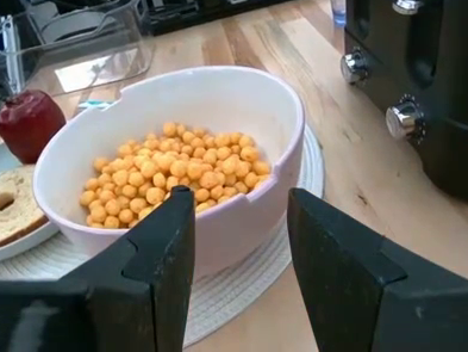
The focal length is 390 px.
how far ahead along the gripper direction is the bowl at (x=226, y=99)
1: 66.9 centimeters 2: 21.5 centimeters 3: 37.9 centimeters
2
how much to nudge the hand left or right for the apple
1: 18.4 centimeters left 2: 18.4 centimeters right
1
How far past the fingertips, in the pointing direction, is the apple?
1: 27.1 centimeters 2: 63.8 centimeters 3: 41.6 centimeters
1
Verify: TCP axis passes within 5 centimeters of the bowl at (x=226, y=99).
1: No 2: Yes
2
